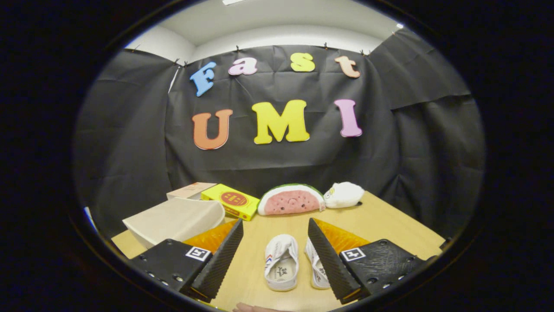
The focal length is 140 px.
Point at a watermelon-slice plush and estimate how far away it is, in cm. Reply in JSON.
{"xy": [291, 200], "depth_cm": 54.8}
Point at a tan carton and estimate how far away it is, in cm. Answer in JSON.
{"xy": [190, 190], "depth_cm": 59.8}
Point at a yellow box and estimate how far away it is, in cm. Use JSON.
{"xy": [231, 200], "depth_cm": 58.1}
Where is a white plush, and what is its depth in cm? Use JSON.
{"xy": [344, 195], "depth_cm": 54.0}
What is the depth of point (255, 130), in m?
0.880
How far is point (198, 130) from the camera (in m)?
0.902
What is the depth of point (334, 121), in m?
0.831
